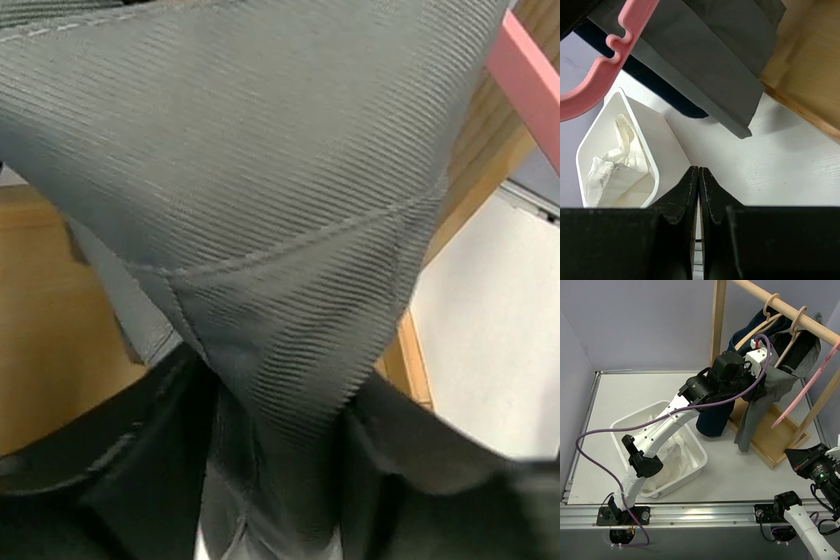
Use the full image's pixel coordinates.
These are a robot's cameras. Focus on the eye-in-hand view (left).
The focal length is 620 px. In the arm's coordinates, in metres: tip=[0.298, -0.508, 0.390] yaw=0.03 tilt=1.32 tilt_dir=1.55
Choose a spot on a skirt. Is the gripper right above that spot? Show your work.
Skirt: at (249, 156)
Where the gripper would land: (271, 343)
Gap right in the image ≈ -0.012 m
Gap up in the image ≈ 0.001 m
Image right, in the arm's axes = (cos(yaw), sin(yaw)) = (cos(0.03), sin(0.03)) = (1.000, 0.030)
Image up, in the arm's axes = (-sin(yaw), cos(yaw)) = (-0.030, 1.000)
Move = gap right × image right + gap up × image up = -0.012 × (1.000, 0.030) + 0.001 × (-0.030, 1.000) = (-0.012, 0.001) m
Target = tip + move = (0.298, -0.508) + (-0.012, 0.001) = (0.286, -0.507) m
Distance to move = √((-0.012)² + 0.001²) = 0.012 m
Lined up (within 0.02 m)? 0.012 < 0.02, so yes
